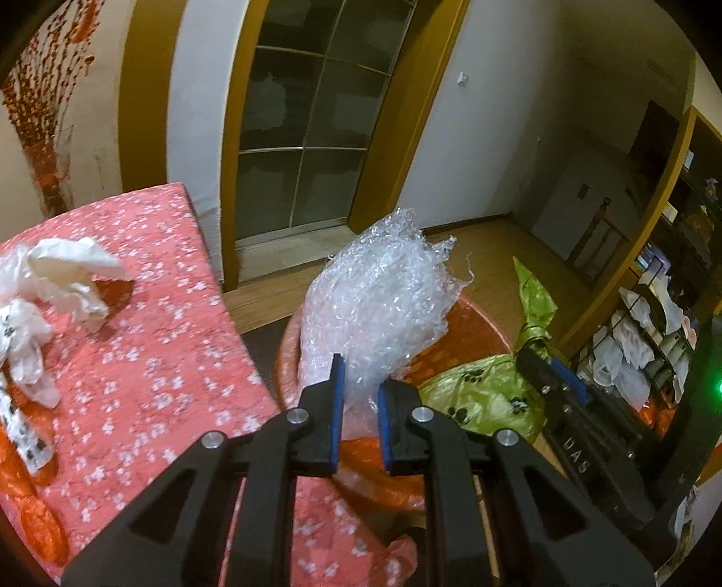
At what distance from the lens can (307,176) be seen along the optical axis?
1430mm

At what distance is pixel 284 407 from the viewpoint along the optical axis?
0.645 ft

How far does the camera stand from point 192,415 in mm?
156

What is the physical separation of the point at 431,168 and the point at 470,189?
724mm

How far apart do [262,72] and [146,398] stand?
126.6cm

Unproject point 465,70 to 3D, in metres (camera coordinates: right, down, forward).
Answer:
(0.619, -1.306, 1.123)

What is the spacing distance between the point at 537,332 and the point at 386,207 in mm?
1523

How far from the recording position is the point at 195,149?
0.698 metres

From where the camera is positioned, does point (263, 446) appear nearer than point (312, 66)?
Yes

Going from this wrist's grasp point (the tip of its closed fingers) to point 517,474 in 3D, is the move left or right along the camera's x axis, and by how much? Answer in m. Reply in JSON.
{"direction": "right", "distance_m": 0.039}

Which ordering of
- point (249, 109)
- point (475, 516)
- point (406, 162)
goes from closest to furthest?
point (475, 516)
point (249, 109)
point (406, 162)

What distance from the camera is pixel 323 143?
133.2 centimetres

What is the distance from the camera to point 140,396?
0.148 m

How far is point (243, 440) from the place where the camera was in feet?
0.225

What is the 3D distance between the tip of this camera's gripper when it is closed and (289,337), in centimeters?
12.9

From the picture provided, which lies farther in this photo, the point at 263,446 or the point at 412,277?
the point at 412,277

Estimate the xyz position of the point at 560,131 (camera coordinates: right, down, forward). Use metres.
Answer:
(2.827, -2.295, 2.602)

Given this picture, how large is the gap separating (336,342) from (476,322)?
0.289 metres

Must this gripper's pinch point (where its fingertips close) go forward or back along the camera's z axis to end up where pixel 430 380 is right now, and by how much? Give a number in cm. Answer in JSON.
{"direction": "forward", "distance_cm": 5.2}

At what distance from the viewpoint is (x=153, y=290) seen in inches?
8.59

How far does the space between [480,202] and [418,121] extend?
59.69 inches

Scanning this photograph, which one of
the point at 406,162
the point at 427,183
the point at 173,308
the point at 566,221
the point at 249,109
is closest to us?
the point at 173,308

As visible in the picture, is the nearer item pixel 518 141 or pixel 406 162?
pixel 406 162

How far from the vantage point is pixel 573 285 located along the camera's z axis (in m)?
2.551

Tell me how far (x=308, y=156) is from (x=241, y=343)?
1378 millimetres

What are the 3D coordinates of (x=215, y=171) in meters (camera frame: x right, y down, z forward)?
(-0.502, -0.432, 0.808)

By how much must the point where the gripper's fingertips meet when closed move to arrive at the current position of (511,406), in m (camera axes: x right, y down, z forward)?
(0.099, 0.037, 0.019)
